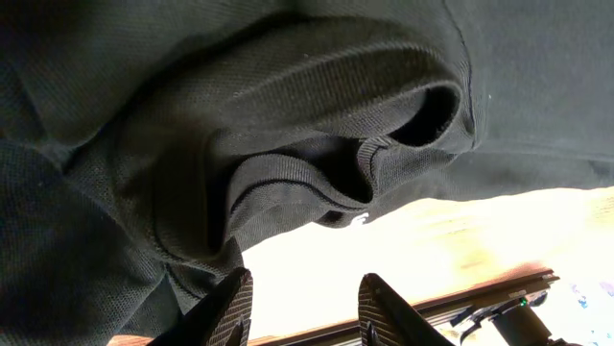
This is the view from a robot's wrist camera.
So how far away from us is the point at x=212, y=308 in this picture? Report lengths in centimeters. Digits only.

6.7

Which lies at a shorter distance from the camera: the point at x=527, y=277 or the point at x=431, y=260?

point at x=431, y=260

Estimate the distance from the camera to the point at x=484, y=186. Report lengths in centimeters. Digits only.

21.9

What depth would a depth sensor at the camera report for the point at x=153, y=123? Report lengths in centimeters. Digits only.

8.1

Farther one, the point at x=142, y=161 or the point at x=445, y=208?

point at x=445, y=208

The point at x=153, y=123 is how far from the point at x=142, y=161? Report lengths in centimeters. Digits only.

1.4

